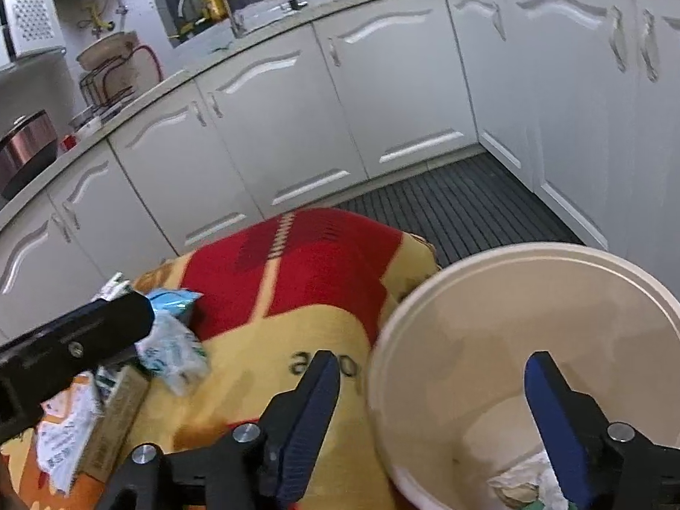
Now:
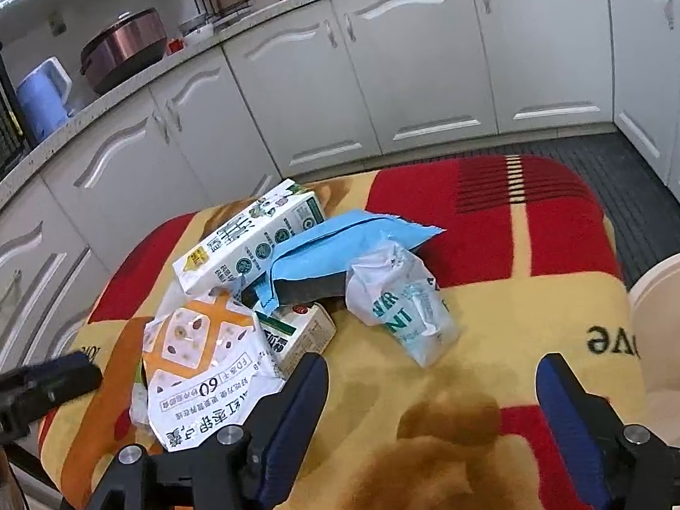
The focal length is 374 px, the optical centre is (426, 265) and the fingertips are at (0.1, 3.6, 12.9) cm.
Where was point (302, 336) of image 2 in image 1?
[120, 387]
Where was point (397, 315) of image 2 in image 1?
[155, 362]
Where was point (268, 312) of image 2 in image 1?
[101, 373]
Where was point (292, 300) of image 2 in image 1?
[114, 362]
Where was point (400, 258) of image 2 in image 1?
[159, 322]
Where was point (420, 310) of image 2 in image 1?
[171, 357]
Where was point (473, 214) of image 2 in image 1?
[243, 274]
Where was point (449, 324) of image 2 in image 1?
[194, 365]
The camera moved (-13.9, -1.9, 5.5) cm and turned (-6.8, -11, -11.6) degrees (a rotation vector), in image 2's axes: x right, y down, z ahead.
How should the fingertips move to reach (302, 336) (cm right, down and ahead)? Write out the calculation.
Match in image 1: (120, 387)
Lens distortion: too large to triangulate
Depth by eye ≈ 20.7 cm
Right of the camera ≈ -7.3 cm
Down from the camera ≈ 4.1 cm
From the fingertips = (right, down, depth) - fingertips = (-7.3, 4.1, 20.7) - (0.1, 3.6, 12.9) = (-7.4, 0.5, 7.8) cm
Between the fingers? no
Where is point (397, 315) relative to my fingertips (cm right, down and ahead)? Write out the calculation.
Match in image 1: (155, 362)
Lens distortion: too large to triangulate
Depth by eye ≈ 18.7 cm
Right of the camera = (x - centre x) · depth / focal length = (397 - 426) · 18.7 / 374 = -1.4 cm
Down from the camera = (y - centre y) · depth / focal length = (315 - 265) · 18.7 / 374 = 2.5 cm
From the fingertips = (right, down, depth) - fingertips = (-1.4, 2.5, 18.7) - (0.1, 3.6, 12.9) = (-1.5, -1.1, 5.8) cm
Between the fingers? no
